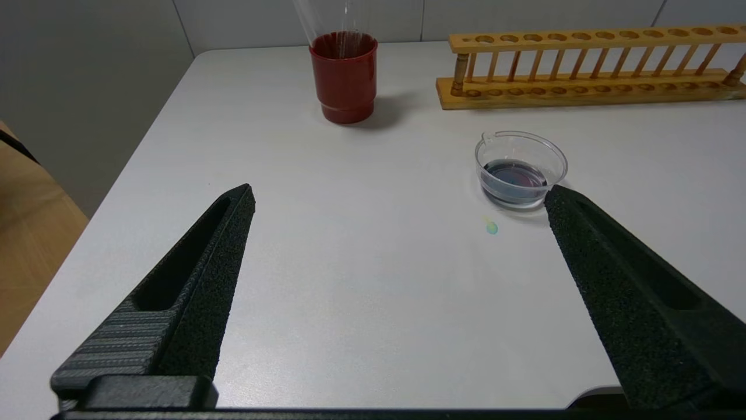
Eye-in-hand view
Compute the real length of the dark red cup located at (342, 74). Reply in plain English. around 11.2 centimeters
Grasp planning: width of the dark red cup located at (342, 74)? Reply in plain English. It measures about 7.4 centimeters.
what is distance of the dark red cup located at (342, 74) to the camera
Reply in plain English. The camera is 43.6 centimeters from the dark red cup located at (342, 74).
